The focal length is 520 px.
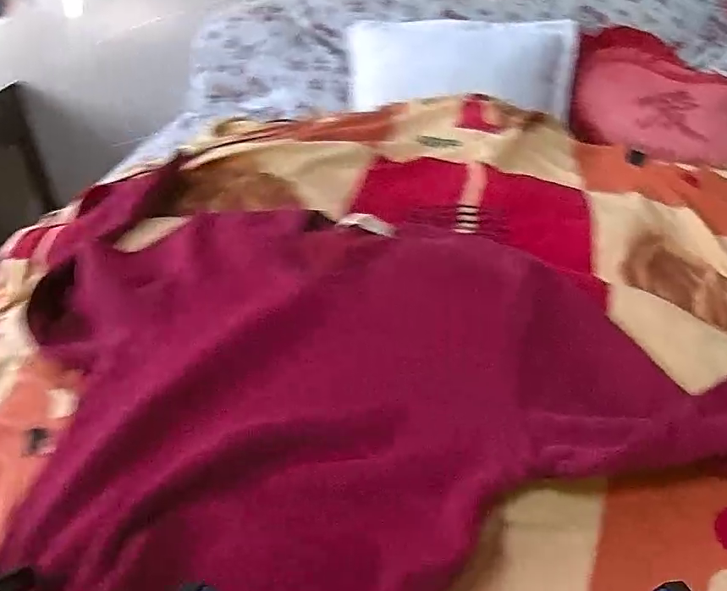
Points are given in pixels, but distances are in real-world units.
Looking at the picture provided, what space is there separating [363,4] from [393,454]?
0.947 metres

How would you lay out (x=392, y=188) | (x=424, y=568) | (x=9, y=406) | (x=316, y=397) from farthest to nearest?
(x=392, y=188) > (x=9, y=406) > (x=316, y=397) > (x=424, y=568)

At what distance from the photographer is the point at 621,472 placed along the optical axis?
27.7 cm

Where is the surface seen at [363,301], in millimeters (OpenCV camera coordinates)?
(0, 4, 383)

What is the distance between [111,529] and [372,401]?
19.1 cm

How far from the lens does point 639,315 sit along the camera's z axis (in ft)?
1.148

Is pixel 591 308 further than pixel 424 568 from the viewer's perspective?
Yes

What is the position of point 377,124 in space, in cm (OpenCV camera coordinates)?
(1.3, -23.0, 66.9)

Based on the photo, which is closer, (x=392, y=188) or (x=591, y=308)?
(x=591, y=308)

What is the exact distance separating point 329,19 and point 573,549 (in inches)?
41.03

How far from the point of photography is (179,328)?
0.415 m

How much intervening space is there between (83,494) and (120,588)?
4.04 inches

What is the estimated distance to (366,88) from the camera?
3.023 feet

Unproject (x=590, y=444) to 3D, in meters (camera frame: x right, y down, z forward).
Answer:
(0.134, 0.084, 0.278)

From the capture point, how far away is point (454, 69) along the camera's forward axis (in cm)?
84.6

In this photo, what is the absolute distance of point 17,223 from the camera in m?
1.892

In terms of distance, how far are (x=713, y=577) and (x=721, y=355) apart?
0.575 ft

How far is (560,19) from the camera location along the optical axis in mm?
842

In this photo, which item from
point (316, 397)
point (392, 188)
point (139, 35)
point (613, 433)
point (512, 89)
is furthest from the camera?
point (139, 35)

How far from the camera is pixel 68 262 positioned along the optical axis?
0.500 m

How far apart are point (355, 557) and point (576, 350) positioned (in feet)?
0.659

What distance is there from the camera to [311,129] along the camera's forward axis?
68.3 centimetres

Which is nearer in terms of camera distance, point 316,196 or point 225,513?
point 225,513
